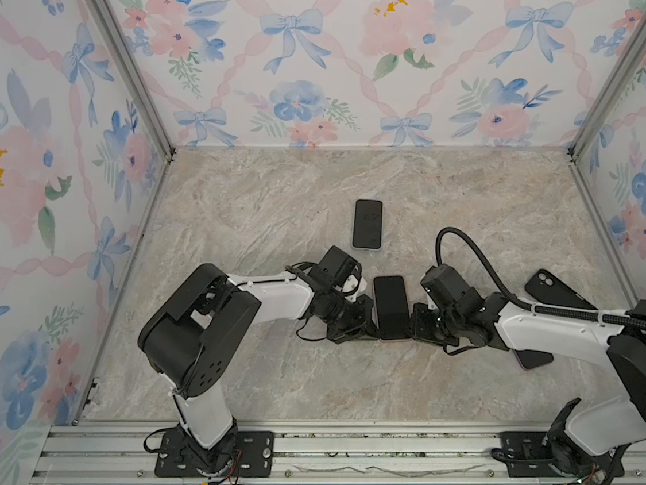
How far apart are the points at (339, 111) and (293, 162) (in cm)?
19.0
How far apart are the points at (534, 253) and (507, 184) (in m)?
0.217
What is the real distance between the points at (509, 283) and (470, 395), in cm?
27.0
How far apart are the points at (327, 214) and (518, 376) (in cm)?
55.8
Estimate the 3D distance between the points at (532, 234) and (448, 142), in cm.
35.8
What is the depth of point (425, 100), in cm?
114.9
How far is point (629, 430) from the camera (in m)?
0.544
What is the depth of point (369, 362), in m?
0.865
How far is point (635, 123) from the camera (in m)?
1.041
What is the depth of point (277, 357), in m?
0.867
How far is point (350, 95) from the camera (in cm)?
113.4
